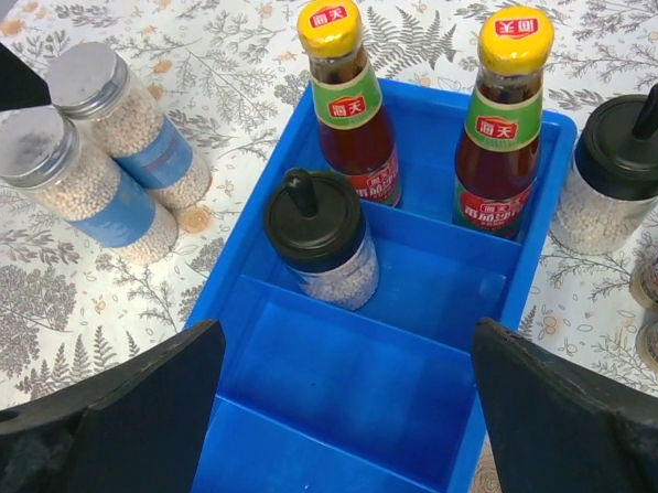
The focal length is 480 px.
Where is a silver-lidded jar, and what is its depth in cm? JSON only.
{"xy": [49, 162], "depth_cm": 30.5}
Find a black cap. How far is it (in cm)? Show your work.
Pixel: (636, 146)
Edges: (618, 98), (653, 196)
Apparent size = √((653 - 618)² + (196 - 98)²) = 104 px
Actual size ≈ 6.4 cm
Distance from the camera = focal length × actual size / apparent size = 480 × 6.4 / 104 = 29.5 cm
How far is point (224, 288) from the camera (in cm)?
32.5
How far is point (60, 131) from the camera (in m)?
0.310
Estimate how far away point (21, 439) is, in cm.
6.1
